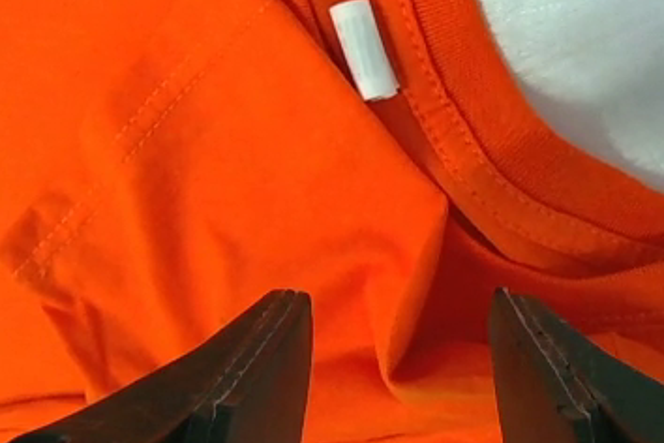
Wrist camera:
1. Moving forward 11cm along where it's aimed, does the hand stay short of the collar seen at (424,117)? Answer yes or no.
No.
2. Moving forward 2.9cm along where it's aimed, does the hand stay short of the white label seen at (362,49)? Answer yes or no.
Yes.
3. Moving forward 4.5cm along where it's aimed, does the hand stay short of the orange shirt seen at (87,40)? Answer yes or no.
Yes.
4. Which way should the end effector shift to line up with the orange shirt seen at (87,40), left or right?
Left.
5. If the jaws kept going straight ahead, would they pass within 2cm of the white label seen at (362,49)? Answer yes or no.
Yes.
